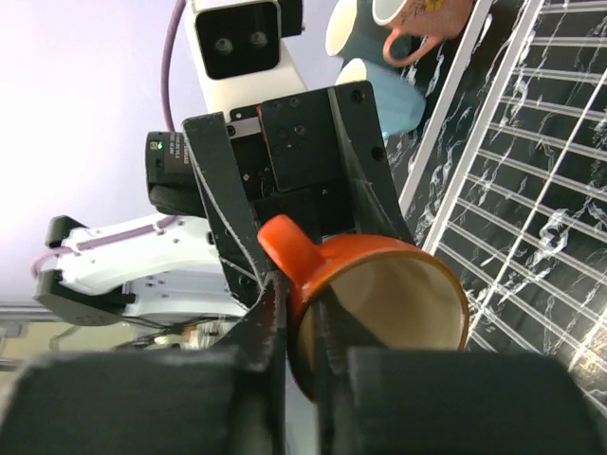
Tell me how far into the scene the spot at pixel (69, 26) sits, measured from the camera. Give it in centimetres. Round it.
About 59 centimetres from the camera.
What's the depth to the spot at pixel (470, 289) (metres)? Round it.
Depth: 0.41 metres.
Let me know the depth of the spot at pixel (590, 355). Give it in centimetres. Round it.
Its depth is about 30 centimetres.
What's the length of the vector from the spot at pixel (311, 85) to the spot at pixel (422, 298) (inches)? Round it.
Just about 28 inches.
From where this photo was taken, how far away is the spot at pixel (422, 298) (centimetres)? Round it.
Close to 14 centimetres.
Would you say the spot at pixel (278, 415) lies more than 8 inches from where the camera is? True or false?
false
